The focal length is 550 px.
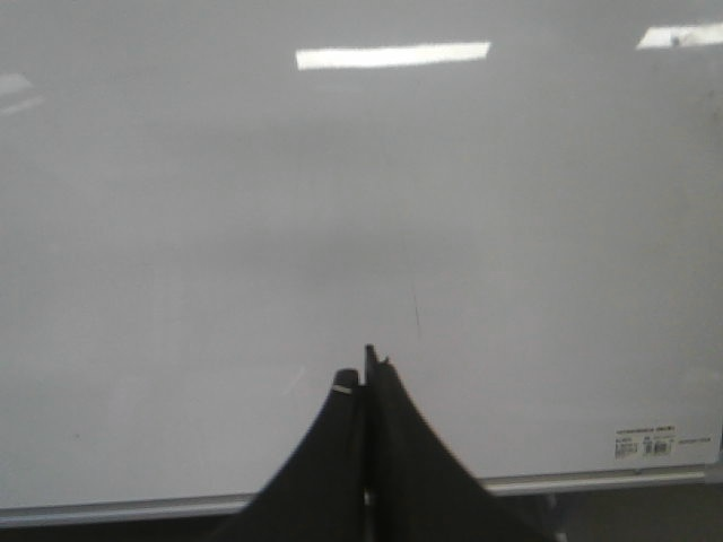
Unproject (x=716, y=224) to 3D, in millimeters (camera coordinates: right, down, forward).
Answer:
(250, -24, 392)

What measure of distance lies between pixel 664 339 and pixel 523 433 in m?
0.126

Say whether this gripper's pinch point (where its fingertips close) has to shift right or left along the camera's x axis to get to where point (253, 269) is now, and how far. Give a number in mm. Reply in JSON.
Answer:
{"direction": "left", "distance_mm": 77}

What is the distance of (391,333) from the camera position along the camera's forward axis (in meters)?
0.411

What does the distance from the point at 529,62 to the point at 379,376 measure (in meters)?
0.312

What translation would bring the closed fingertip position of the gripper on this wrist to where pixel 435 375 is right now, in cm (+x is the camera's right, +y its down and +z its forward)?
(5.6, 5.7, 30.5)

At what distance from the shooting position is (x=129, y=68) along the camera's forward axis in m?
0.356

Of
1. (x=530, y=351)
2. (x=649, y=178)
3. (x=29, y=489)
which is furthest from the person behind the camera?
(x=29, y=489)

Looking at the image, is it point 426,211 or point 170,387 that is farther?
point 170,387

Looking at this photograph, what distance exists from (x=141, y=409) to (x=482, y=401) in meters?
0.260

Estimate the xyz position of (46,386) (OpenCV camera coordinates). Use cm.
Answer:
(-23.2, 9.6, 41.8)

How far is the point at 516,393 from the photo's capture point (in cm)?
42.7

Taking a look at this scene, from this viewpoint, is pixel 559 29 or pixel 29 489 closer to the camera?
pixel 559 29

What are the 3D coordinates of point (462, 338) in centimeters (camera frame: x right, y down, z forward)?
(7.8, 5.9, 41.3)

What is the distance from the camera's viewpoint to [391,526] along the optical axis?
0.064 metres

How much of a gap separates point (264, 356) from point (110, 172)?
6.58 inches

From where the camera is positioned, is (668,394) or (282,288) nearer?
(282,288)

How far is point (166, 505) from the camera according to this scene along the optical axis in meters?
0.451

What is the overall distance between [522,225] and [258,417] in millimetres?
244

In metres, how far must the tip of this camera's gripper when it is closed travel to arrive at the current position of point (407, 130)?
0.281

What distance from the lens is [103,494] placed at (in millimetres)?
447

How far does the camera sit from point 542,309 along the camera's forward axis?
1.337 ft

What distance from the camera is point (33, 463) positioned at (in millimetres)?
437

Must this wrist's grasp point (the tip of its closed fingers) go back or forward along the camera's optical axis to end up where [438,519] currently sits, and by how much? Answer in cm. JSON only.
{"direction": "back", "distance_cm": 5.3}

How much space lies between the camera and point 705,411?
1.419 feet

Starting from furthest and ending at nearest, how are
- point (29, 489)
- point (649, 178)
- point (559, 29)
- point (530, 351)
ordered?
1. point (29, 489)
2. point (530, 351)
3. point (649, 178)
4. point (559, 29)

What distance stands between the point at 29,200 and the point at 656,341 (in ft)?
1.494
